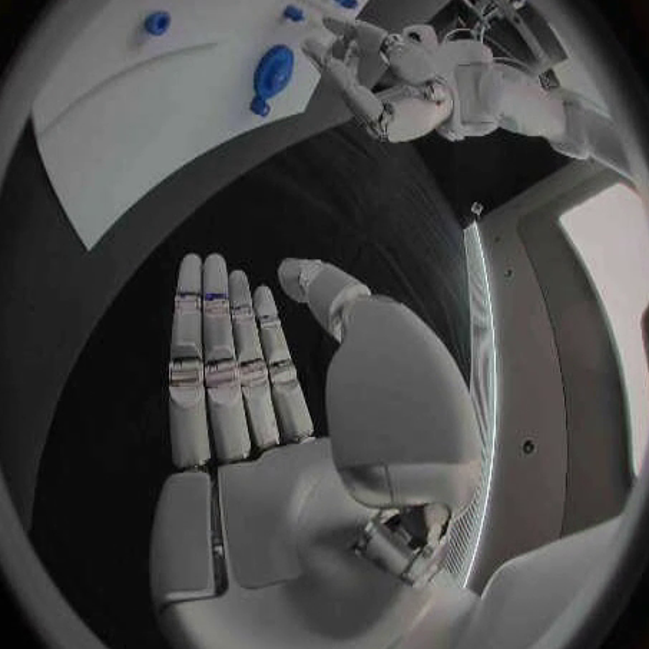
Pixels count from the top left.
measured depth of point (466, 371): 145.5 centimetres
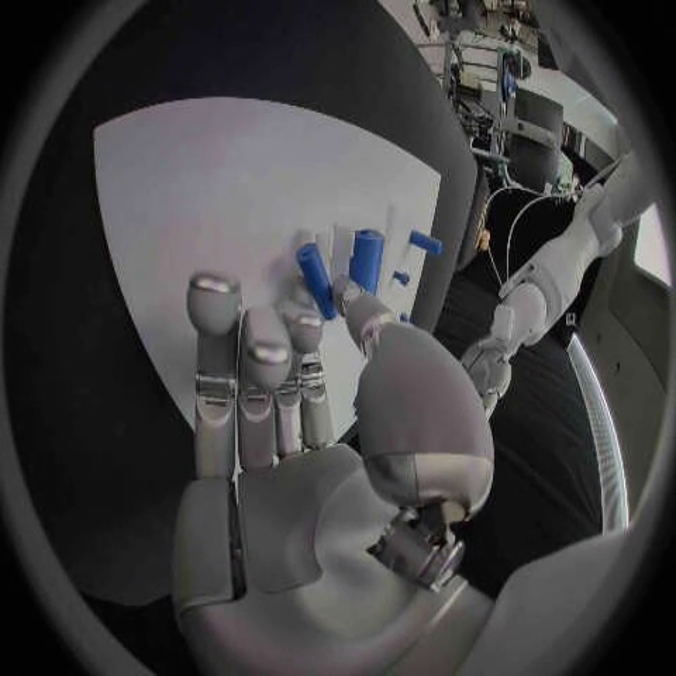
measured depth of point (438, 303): 57.7 centimetres
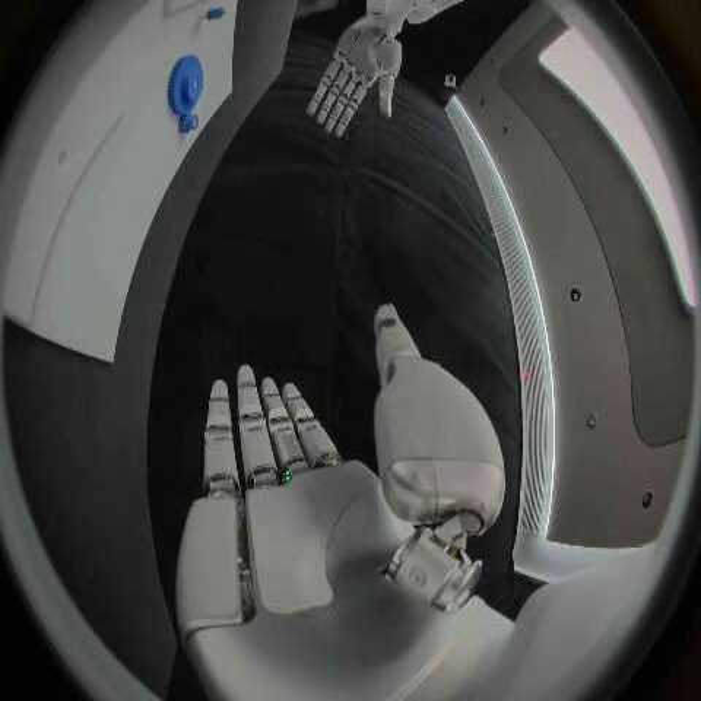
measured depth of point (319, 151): 76.5 centimetres
